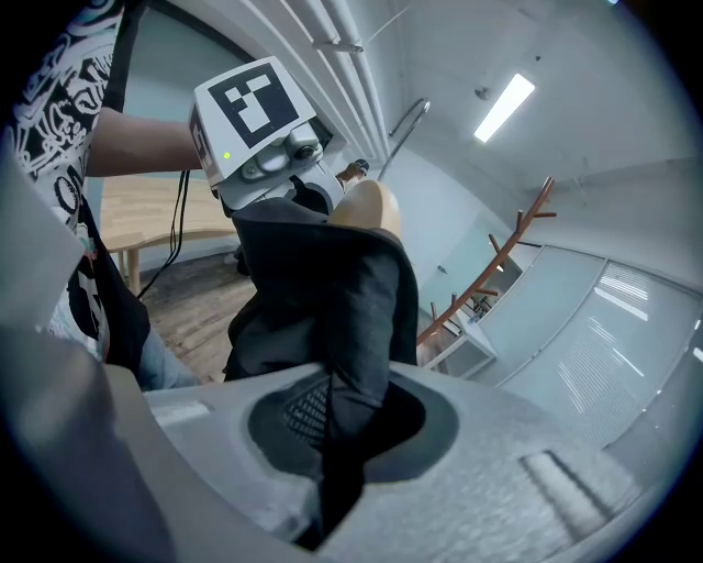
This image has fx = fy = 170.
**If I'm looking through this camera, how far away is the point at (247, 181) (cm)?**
10.8 cm

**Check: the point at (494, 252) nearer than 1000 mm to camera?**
No

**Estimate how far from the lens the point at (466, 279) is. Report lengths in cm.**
293.8 cm

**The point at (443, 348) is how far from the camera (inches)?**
105.0 in

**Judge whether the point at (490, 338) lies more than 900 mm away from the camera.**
Yes

